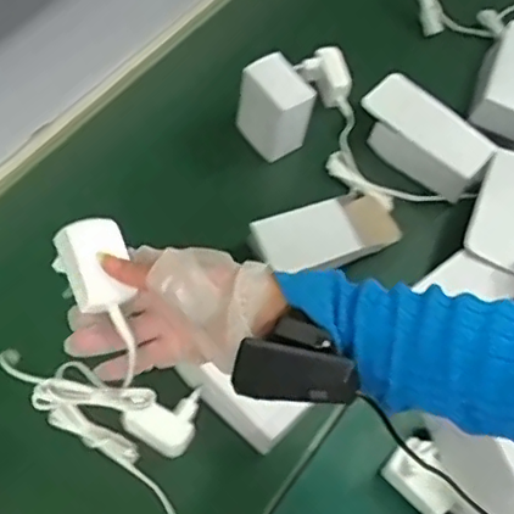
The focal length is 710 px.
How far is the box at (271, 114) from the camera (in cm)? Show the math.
Edges: (274, 52), (274, 162)
Actual size ≈ 11.5 cm
Size in the image = 162 − 52 = 110 px
Distance = focal length × actual size / size in the image = 710 × 11.5 / 110 = 74.2 cm
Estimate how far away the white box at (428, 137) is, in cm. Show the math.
Edges: (362, 97), (479, 180)
Actual size ≈ 15.7 cm
Size in the image = √((479 − 362)² + (180 − 97)²) = 143 px
Distance = focal length × actual size / size in the image = 710 × 15.7 / 143 = 78.0 cm
